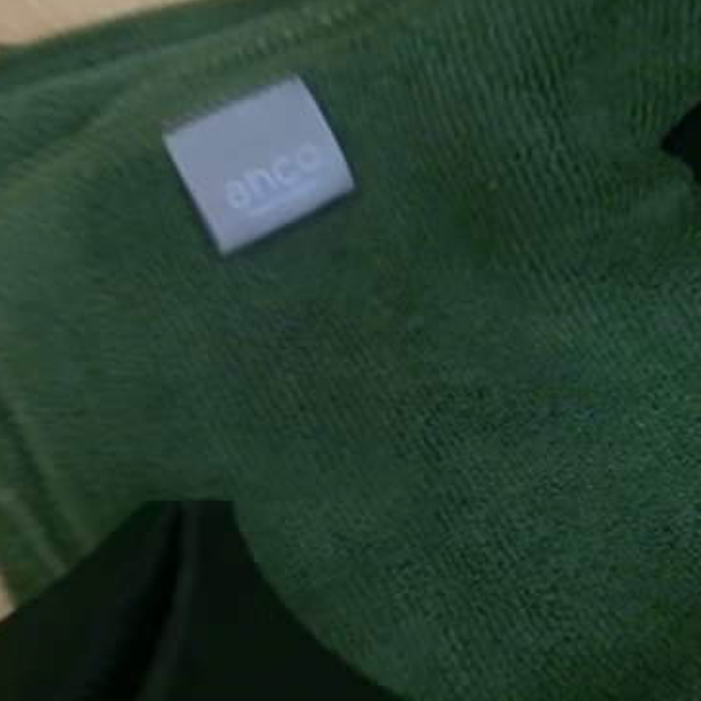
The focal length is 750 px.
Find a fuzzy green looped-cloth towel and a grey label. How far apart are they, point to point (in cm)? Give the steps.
Fuzzy green looped-cloth towel: pixel (526, 409), depth ≈ 15.8 cm
Grey label: pixel (260, 162), depth ≈ 15.3 cm
Gap in the image plane ≈ 7.6 cm
Depth gap = 15.8 - 15.3 = 0.5 cm
Distance = sqrt(gap in the image plane^2 + depth gap^2) = sqrt(7.6^2 + 0.5^2) = 7.6 cm
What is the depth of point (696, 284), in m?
0.164
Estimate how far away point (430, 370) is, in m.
0.156
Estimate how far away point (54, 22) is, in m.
0.169
